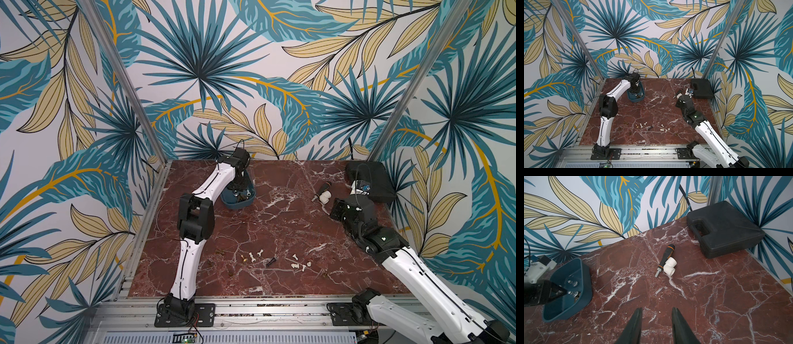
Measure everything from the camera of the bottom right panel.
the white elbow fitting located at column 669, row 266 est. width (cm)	4.2
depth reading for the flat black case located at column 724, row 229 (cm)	35.1
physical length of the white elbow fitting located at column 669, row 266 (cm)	6.2
